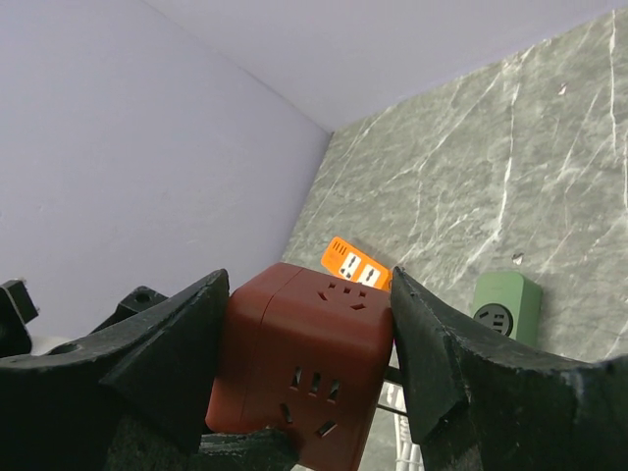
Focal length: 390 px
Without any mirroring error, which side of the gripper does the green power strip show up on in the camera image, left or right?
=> right
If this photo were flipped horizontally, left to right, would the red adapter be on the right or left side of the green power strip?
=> right
